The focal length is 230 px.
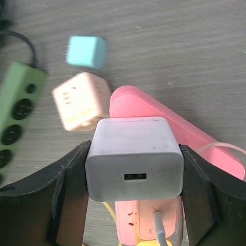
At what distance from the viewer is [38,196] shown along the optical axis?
0.220ft

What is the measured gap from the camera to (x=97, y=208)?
32.5cm

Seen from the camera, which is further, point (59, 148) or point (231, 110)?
point (59, 148)

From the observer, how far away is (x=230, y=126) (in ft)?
0.83

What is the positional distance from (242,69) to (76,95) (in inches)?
7.73

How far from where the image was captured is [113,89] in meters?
0.32

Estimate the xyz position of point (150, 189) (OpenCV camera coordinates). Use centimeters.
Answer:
(1.5, 3.6, 12.3)

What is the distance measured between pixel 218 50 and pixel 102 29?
0.546 ft

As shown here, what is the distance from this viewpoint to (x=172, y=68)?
28.5cm

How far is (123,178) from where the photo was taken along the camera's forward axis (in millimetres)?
121

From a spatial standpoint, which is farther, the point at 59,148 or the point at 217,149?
the point at 59,148

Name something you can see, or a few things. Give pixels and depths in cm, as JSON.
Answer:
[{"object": "pink plastic socket strip", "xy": [197, 142], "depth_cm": 19.0}, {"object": "white square plug", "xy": [133, 150], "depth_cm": 12.0}]

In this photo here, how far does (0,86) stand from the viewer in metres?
0.41

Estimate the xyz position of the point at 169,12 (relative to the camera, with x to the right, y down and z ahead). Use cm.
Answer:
(6.1, -14.4, 28.8)

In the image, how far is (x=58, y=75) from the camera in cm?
36.1

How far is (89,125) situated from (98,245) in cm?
17.3

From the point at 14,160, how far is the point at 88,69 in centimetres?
20.1

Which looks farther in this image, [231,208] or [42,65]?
[42,65]
